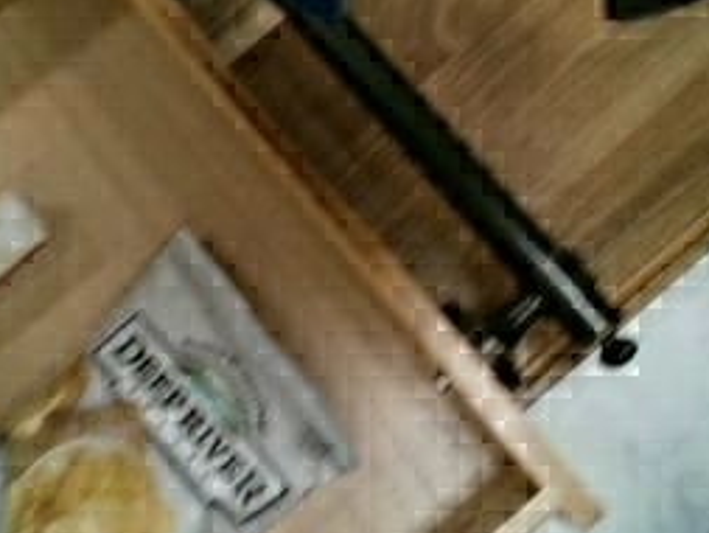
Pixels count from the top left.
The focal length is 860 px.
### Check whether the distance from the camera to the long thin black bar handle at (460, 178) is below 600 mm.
Yep.

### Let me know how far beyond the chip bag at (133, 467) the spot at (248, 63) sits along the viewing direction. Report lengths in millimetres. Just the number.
75

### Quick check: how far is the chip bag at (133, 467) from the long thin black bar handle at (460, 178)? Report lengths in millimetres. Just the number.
180

